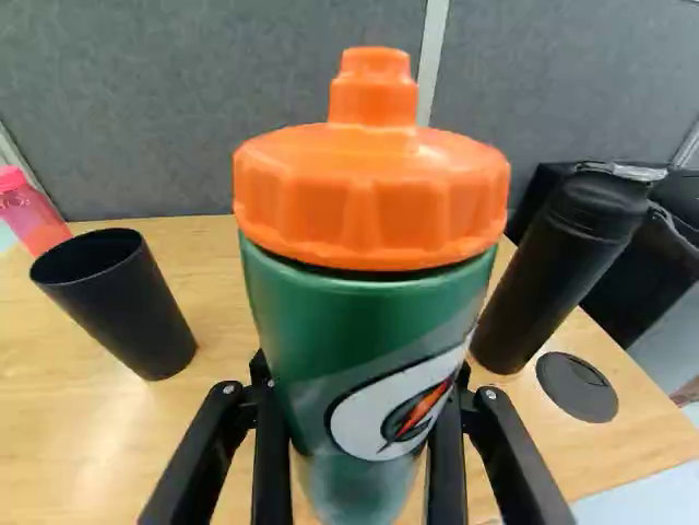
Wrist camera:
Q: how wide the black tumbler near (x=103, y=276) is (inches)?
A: roughly 3.4in
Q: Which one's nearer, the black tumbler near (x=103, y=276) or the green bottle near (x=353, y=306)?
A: the green bottle
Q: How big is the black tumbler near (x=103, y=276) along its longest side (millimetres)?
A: roughly 174mm
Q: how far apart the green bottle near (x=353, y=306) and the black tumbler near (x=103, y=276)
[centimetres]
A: roughly 25.7cm
